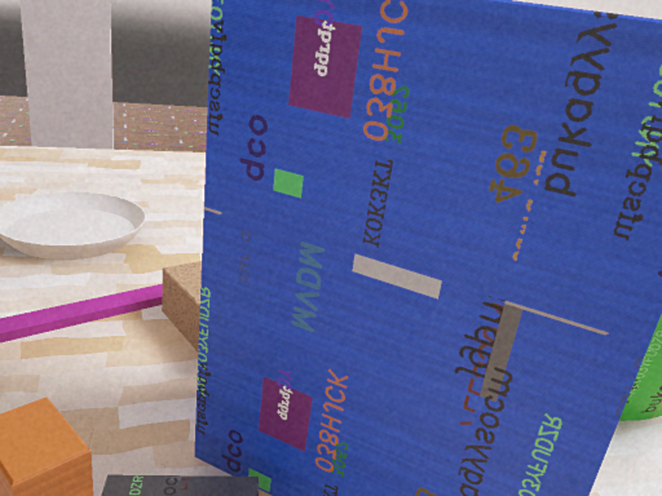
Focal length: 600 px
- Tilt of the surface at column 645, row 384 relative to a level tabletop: 75°
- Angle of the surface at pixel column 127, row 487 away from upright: 90°
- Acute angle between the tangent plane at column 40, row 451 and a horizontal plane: 0°
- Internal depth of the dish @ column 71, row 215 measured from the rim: 1.3 centimetres
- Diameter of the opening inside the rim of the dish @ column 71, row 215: 11.3 centimetres
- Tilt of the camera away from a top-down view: 66°
